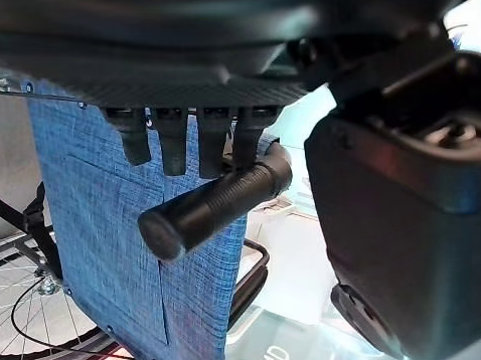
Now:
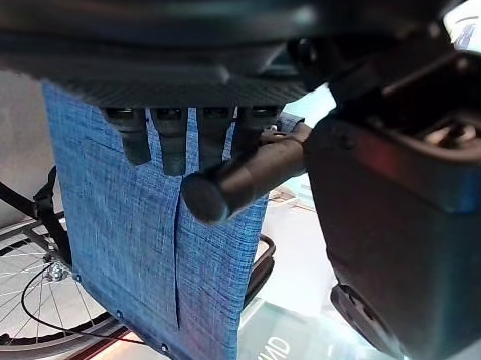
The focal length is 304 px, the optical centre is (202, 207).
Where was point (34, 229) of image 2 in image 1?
[26, 243]
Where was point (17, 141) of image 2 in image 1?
[13, 154]
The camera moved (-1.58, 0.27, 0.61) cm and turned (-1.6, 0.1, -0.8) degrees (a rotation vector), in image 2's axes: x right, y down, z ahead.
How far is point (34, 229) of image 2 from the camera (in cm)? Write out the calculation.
Match in image 1: (26, 243)
Lens distortion: small
Corrected for the turn = (26, 243) rotated by (1.6, -0.1, 0.8) degrees = (25, 232)
Parallax in x = 25 − 34 = -9 px, too small to triangulate
Depth by eye ≈ 87.1 cm
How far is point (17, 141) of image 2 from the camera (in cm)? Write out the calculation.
Match in image 1: (13, 154)
Lens distortion: small
Corrected for the turn = (13, 154) rotated by (1.6, -0.1, 0.8) degrees = (12, 142)
Parallax in x = 12 − 17 = -5 px, too small to triangulate
Depth by eye ≈ 76.8 cm
